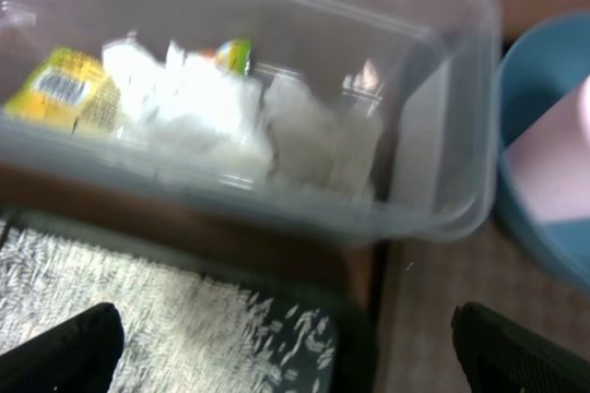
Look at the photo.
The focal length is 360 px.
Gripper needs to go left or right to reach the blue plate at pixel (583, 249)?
Right.
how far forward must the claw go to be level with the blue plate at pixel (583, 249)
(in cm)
12.6cm.
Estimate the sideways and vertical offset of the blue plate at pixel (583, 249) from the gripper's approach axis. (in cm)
Right: 20.0cm, down: 6.3cm.
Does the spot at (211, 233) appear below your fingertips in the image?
No.
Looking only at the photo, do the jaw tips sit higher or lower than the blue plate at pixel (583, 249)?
Lower.
